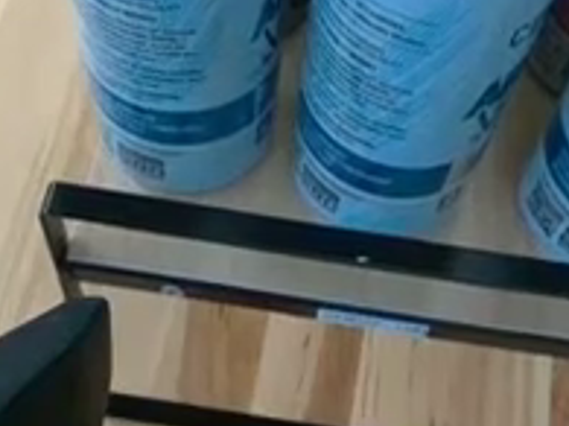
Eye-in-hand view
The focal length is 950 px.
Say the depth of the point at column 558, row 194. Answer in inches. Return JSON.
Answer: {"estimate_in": 10.8}
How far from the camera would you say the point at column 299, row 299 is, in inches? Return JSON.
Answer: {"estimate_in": 11.2}
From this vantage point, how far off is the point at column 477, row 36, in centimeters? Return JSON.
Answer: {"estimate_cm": 20.6}
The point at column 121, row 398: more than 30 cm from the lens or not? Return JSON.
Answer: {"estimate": true}
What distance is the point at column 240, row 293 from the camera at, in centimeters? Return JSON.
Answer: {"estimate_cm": 28.9}
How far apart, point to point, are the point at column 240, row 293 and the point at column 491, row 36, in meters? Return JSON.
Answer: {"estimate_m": 0.119}
